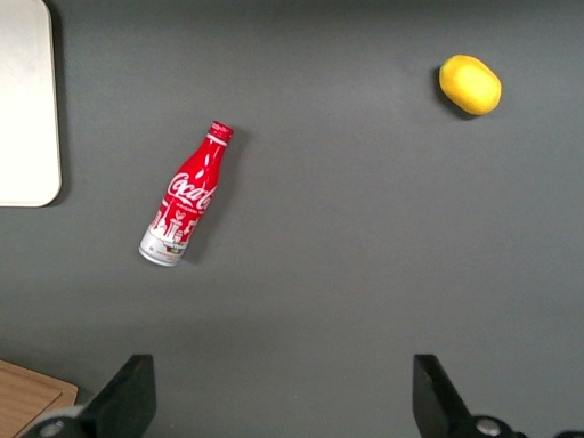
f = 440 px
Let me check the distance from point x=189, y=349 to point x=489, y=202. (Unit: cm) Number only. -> 45.9
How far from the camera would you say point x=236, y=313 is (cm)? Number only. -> 61.1
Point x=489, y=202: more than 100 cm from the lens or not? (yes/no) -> no
